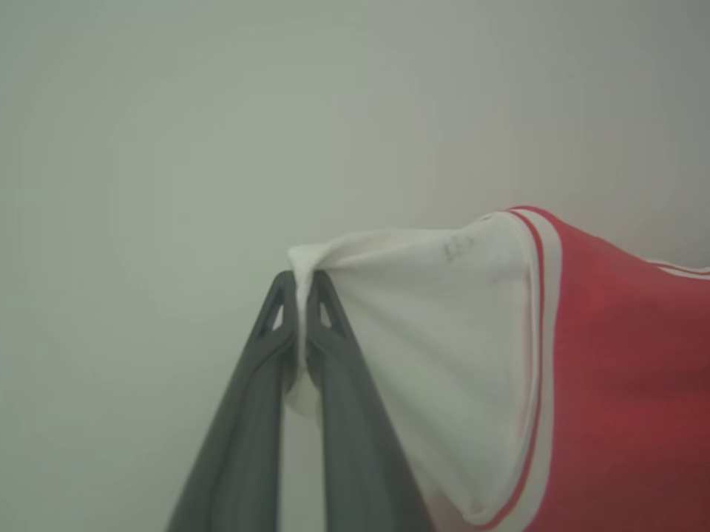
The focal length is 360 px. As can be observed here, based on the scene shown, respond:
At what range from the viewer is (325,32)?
248 mm

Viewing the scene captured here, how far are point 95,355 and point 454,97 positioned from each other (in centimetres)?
32.4

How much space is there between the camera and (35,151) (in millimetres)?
210

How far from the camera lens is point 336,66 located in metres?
0.253

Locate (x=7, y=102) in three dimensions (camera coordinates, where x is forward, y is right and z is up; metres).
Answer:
(0.199, -0.220, 0.104)

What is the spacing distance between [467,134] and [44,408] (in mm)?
377

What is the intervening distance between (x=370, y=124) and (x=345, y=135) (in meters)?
0.020

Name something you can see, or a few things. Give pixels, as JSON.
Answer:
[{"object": "garment", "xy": [645, 355]}]

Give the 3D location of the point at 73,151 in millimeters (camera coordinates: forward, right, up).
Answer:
(218, -186, 76)

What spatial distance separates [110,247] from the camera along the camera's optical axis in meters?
0.234

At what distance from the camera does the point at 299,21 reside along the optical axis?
0.241m

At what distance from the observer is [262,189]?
25.3 centimetres

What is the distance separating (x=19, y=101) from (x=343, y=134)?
8.41 inches

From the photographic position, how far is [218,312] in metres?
0.262

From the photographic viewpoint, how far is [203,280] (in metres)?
0.252
